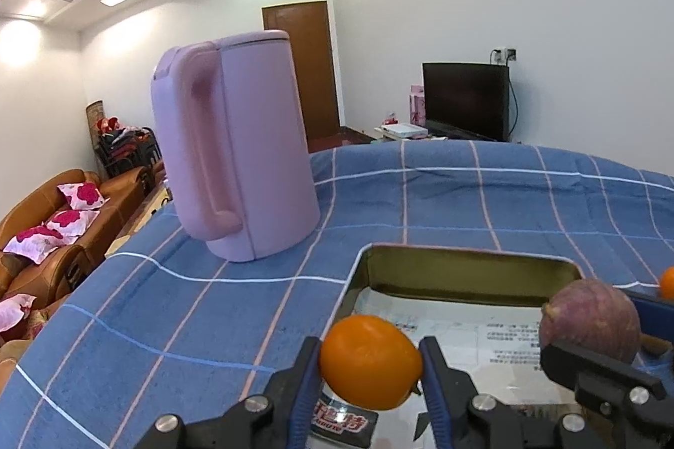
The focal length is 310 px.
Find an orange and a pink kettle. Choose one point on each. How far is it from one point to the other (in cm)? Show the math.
Orange: pixel (371, 364), depth ≈ 9.9 cm
Pink kettle: pixel (226, 100), depth ≈ 20.1 cm
Gap across the image ≈ 20.4 cm
Depth gap = 20.1 − 9.9 = 10.2 cm
Total distance = √(gap across the image² + depth gap²) = √(20.4² + 10.2²) = 22.8 cm
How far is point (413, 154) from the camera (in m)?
0.355
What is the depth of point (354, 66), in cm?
314.0
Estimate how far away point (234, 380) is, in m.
0.174
